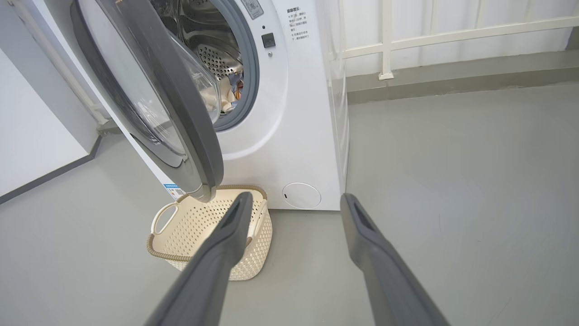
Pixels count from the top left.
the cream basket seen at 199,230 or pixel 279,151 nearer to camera pixel 279,151
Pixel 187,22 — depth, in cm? 67.8
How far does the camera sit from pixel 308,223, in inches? 23.4
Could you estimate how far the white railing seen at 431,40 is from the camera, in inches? 36.1
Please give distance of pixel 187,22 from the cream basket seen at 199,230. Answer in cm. 63.6
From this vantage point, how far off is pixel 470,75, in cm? 92.1
